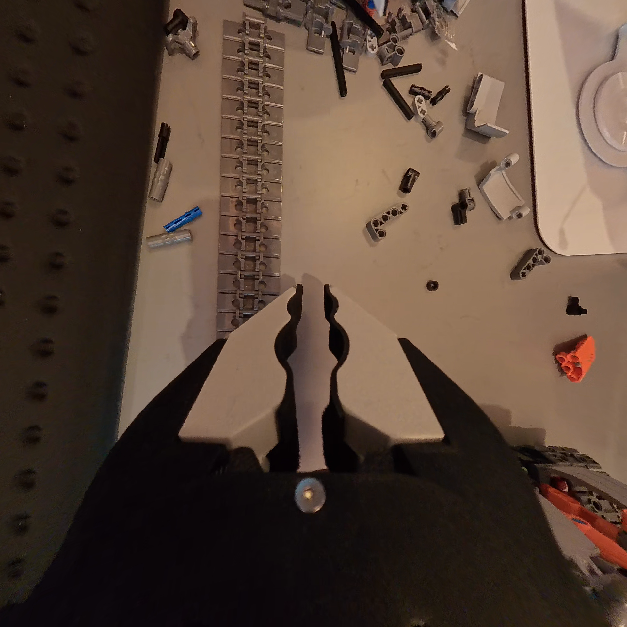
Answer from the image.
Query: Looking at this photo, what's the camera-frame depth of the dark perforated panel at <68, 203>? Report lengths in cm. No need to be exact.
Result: 13 centimetres
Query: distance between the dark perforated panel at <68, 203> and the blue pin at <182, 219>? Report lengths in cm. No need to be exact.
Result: 5 centimetres
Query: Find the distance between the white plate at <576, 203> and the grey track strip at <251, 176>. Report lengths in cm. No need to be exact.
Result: 26 centimetres
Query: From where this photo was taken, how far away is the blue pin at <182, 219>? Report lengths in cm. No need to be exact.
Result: 16 centimetres
